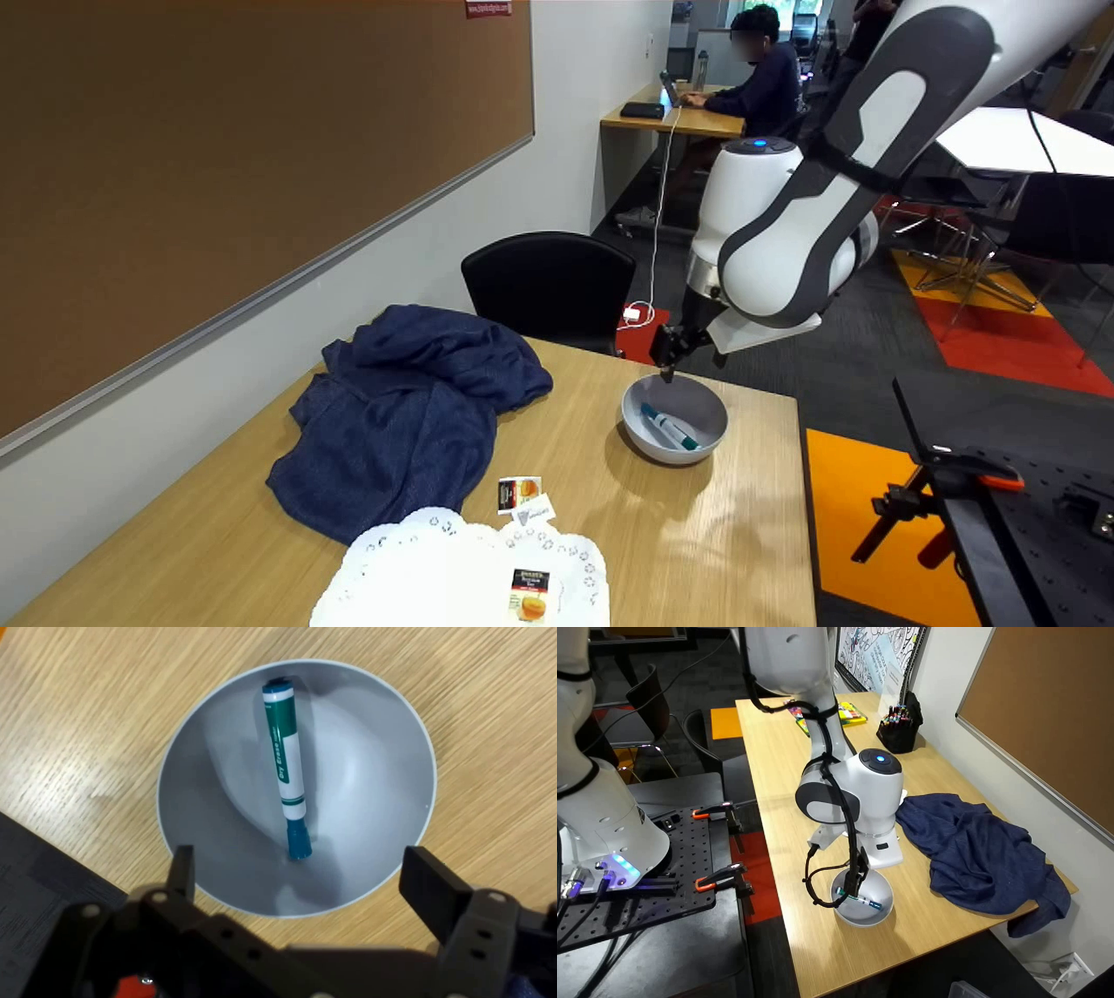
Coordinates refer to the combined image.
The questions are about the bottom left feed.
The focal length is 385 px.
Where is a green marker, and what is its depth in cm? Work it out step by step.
Location: (289, 758)
Opposite edges: (276, 771), (302, 767)
Apparent span = √((302 − 276)² + (771 − 767)²) = 26 px
Real span ≈ 1.7 cm
Depth = focal length × real span / apparent span = 385 × 1.7 / 26 = 25.2 cm
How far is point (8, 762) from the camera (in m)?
0.287
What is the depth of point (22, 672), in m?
0.262
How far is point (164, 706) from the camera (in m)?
0.271
